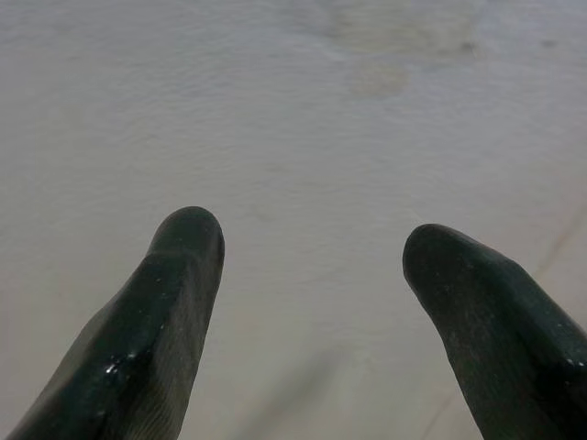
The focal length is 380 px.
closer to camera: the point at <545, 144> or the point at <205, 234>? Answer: The point at <205, 234>
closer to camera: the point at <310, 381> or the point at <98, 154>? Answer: The point at <98, 154>
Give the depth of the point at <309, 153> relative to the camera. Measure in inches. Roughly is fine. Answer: ~9 inches
